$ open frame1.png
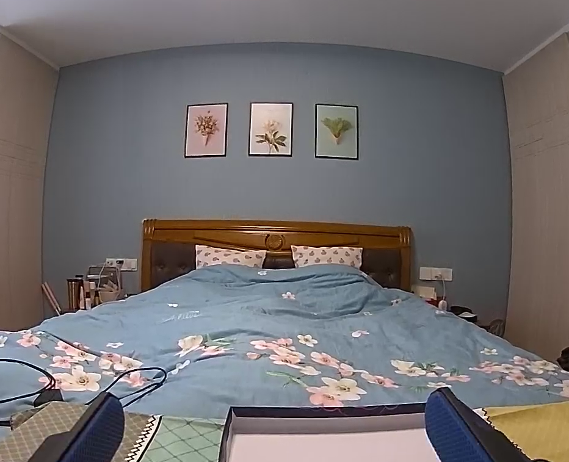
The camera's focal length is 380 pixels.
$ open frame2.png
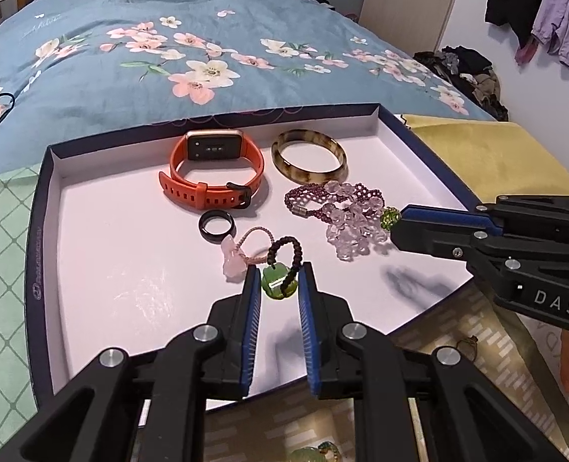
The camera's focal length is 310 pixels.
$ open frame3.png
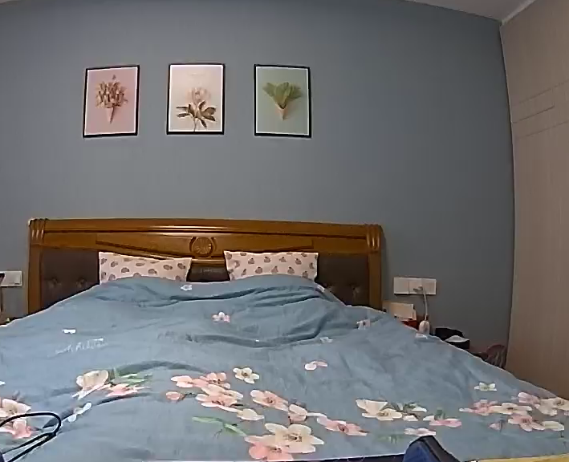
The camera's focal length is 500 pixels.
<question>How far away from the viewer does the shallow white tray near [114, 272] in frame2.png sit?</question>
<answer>0.5 ft</answer>
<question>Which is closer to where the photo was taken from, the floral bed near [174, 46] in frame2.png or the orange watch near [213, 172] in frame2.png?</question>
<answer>the orange watch</answer>
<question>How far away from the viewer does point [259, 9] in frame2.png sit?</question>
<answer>3.0 ft</answer>
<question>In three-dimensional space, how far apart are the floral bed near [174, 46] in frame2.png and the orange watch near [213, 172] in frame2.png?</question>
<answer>1.5 ft</answer>
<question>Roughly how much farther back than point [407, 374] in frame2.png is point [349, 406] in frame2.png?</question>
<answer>0.2 ft</answer>
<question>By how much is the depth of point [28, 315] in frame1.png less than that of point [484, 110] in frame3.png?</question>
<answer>1.4 ft</answer>
